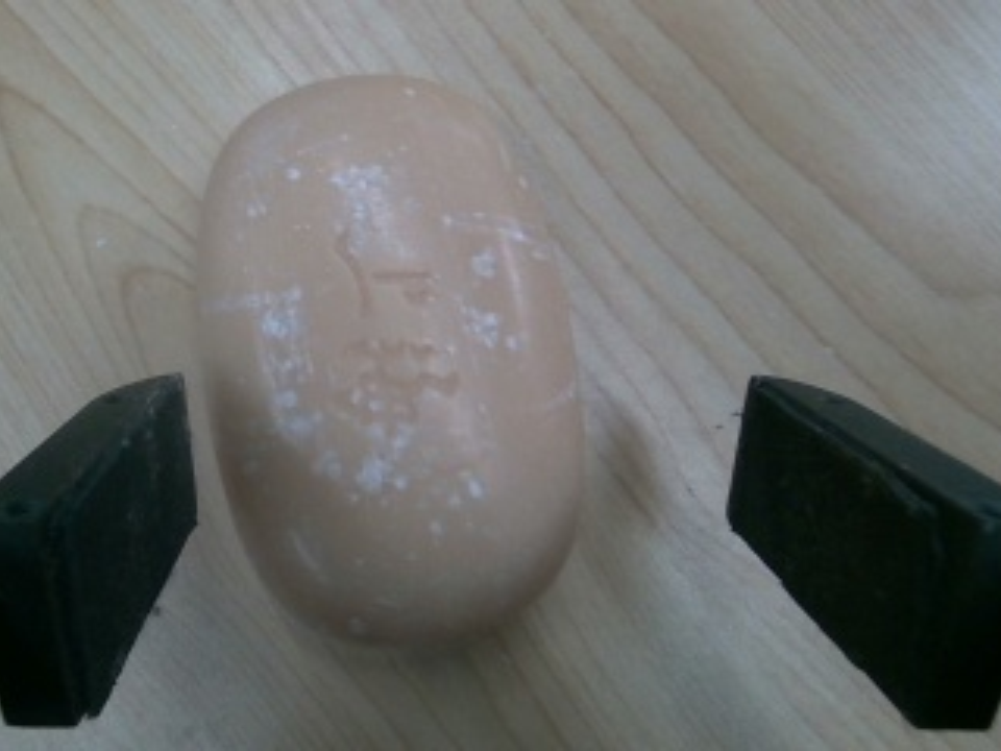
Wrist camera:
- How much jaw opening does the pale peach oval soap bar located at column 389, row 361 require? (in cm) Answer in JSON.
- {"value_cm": 6}
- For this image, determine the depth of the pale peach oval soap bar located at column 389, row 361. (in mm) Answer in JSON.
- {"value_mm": 96}
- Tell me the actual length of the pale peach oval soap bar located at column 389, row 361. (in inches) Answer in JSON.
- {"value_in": 3}
